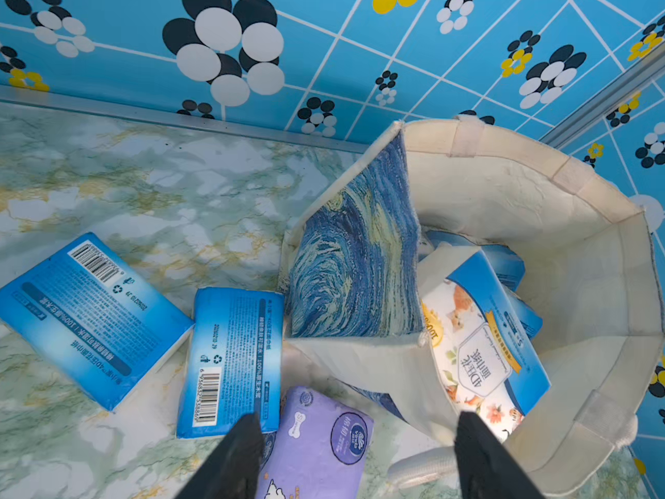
In camera coordinates, the lilac pack at column 311, row 480 has a depth of 0.342 meters.
The distance separating the canvas bag at column 592, row 266 from the fingertips is 0.416 meters.
Horizontally, the lilac pack at column 311, row 480 is offset from the gripper to the left.
